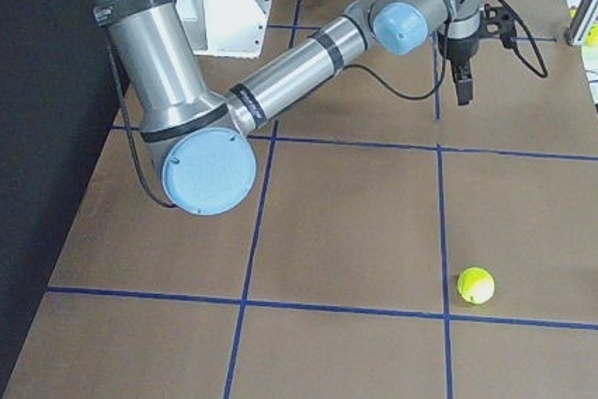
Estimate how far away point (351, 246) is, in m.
1.088
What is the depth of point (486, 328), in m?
0.993
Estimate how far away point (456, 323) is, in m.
0.999
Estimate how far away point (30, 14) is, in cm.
103.6
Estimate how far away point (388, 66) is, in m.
1.400
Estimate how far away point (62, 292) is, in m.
1.032
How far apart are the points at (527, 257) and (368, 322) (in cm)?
35.9
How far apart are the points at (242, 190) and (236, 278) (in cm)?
43.8
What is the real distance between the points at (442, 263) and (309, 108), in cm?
50.8
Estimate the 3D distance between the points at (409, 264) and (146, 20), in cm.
70.4
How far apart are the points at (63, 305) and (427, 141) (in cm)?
85.4
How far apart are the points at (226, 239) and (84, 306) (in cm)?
29.7
